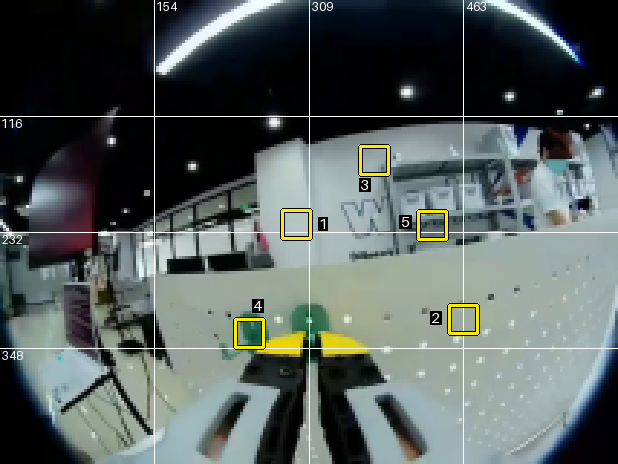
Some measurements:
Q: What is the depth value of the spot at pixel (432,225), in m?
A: Around 2.16 meters.
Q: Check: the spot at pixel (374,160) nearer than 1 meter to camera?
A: No.
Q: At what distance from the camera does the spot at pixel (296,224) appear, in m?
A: Around 2.49 meters.
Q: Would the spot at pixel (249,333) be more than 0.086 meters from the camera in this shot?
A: Yes.
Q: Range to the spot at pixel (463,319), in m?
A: Around 0.10 meters.
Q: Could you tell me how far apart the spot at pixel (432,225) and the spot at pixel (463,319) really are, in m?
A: Around 2.47 meters.
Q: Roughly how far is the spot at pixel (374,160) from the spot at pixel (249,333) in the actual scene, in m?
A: Around 2.64 meters.
